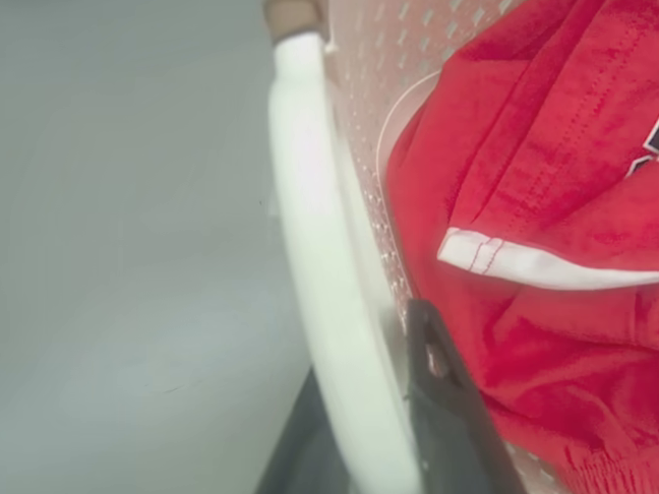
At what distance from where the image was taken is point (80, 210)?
42.0 centimetres

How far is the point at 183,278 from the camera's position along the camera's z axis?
414 mm

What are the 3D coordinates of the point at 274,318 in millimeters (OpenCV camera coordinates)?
(-43, 58, 410)

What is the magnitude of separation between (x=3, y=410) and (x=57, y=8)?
0.321 meters

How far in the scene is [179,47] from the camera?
438mm

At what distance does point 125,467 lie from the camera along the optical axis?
39.5 centimetres

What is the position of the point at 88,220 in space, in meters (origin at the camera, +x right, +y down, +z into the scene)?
(-0.186, -0.020, 0.419)

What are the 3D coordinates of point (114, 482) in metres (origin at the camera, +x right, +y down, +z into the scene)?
(-0.164, 0.181, 0.393)

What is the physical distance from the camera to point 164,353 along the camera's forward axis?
1.333 ft

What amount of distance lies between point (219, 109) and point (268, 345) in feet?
0.646

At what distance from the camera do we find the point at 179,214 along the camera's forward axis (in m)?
0.420

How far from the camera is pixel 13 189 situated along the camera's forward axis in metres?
0.422

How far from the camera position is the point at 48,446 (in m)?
0.397

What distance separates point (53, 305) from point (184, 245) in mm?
108

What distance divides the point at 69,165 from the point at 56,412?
7.56 inches

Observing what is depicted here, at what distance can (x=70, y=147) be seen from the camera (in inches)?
16.80

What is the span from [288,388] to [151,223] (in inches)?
6.72

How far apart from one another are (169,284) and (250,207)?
3.45 inches
